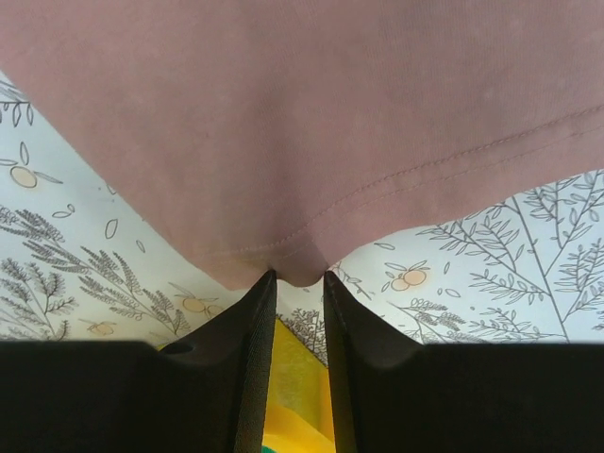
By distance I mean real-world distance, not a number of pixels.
Between the point at (116, 147) and the point at (187, 430), the distance is 10.4 centimetres.
The vector from the point at (46, 222) to the point at (338, 165) has a length of 12.1 centimetres.
The point at (394, 201) lies at roughly 13.5 centimetres from the camera.
The depth of the point at (46, 222) is 15.1 centimetres.
